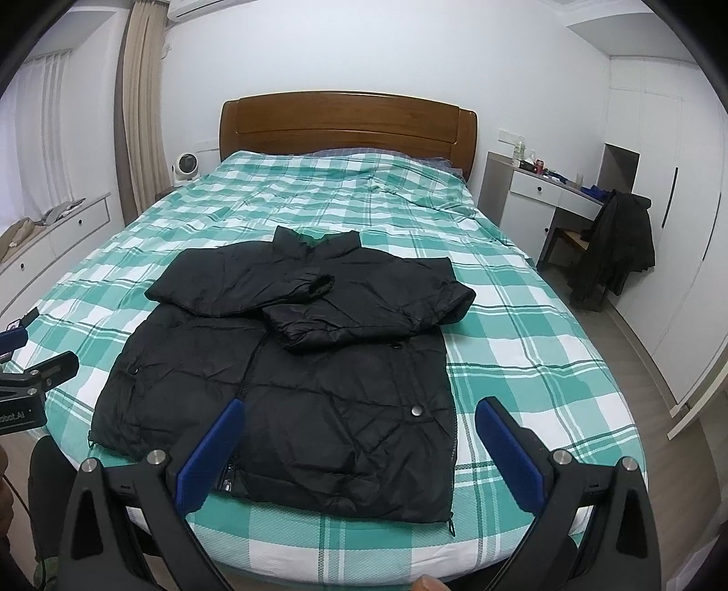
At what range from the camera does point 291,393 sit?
302 mm

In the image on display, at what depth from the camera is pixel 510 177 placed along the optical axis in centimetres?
141.9

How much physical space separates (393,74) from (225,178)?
1.32 metres

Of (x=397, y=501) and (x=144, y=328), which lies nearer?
(x=397, y=501)

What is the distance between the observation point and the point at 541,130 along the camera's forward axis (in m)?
1.45

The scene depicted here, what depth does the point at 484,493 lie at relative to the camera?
25.6 cm

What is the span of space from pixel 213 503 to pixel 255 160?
1779mm

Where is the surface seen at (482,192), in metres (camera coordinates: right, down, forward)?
(0.917, -0.888, 1.788)

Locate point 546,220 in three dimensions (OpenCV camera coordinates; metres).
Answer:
(1.288, -0.630, 1.526)

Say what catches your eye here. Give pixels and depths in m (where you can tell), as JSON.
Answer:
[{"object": "headboard", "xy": [345, 132], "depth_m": 1.598}, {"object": "black jacket", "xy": [291, 363], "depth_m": 0.341}, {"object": "collar", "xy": [318, 240]}, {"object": "checked bed", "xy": [523, 318], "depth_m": 0.528}]

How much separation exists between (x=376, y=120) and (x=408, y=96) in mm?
314

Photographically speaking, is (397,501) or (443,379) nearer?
(397,501)

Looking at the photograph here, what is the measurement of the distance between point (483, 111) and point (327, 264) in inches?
73.92

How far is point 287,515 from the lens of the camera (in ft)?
0.76

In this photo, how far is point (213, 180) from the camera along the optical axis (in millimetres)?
1315

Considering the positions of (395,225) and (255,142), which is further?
(255,142)

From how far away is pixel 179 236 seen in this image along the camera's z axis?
2.402ft

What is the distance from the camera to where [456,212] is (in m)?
1.10
